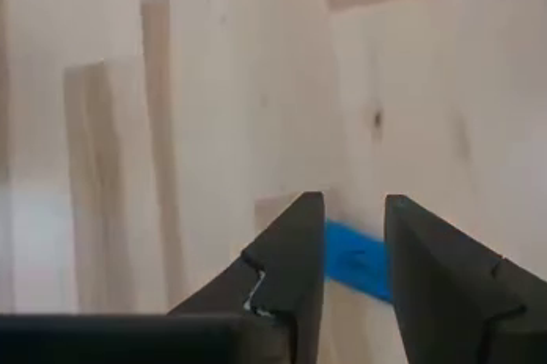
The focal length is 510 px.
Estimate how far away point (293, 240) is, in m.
0.081
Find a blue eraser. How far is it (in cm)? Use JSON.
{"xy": [356, 253], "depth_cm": 19.3}
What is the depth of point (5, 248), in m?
0.235
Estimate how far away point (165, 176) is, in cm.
22.2
